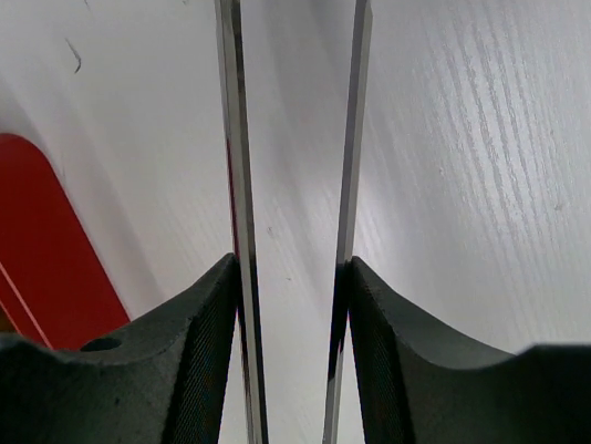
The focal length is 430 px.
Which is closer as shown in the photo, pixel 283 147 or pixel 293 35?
pixel 293 35

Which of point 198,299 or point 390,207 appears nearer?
point 198,299

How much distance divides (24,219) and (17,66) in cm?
7.2

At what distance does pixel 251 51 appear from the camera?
7.14 inches

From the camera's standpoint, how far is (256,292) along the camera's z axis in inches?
9.15

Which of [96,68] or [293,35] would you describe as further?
[96,68]

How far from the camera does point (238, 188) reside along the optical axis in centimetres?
20.9

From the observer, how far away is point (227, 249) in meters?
0.226

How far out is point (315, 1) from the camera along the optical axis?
0.169 metres

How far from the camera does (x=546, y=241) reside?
7.73 inches

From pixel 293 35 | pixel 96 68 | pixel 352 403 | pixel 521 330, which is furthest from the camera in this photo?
pixel 352 403

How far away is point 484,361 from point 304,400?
0.706 feet

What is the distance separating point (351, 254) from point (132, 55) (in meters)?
0.136

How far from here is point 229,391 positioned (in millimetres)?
270

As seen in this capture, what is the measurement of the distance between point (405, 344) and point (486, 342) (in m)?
0.174

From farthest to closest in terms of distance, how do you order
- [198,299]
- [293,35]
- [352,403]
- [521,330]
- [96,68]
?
1. [352,403]
2. [521,330]
3. [96,68]
4. [293,35]
5. [198,299]

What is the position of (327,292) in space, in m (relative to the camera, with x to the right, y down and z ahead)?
(0.017, 0.037, 0.227)

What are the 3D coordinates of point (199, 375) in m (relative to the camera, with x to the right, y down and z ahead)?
(-0.018, 0.030, 0.084)

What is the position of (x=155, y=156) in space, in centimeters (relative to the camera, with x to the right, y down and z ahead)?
(-6.8, -3.2, 20.9)

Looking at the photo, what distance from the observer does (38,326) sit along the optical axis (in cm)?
19.6

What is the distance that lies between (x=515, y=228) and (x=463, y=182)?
0.034 metres

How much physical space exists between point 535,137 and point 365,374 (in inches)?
5.30

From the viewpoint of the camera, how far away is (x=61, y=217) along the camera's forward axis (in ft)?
0.719
